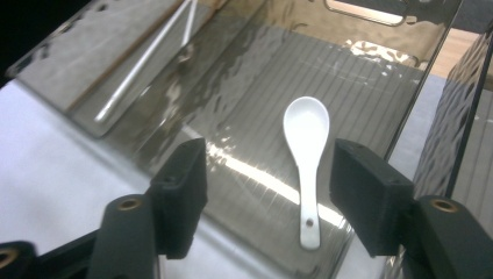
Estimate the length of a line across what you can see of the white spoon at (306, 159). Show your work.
Physical span: about 13.5 cm
Opposite edges: (306, 97), (306, 248)
Span in the image = 248 - 97 = 151 px
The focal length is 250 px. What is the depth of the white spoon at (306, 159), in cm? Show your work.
Depth = focal length * physical span / span in the image = 250 * 13.5 / 151 = 22.4 cm
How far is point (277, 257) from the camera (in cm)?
21.1
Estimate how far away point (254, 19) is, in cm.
33.4
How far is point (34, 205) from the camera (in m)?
0.271
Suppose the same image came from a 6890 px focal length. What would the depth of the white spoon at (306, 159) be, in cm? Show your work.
Depth = focal length * physical span / span in the image = 6890 * 13.5 / 151 = 616.0 cm
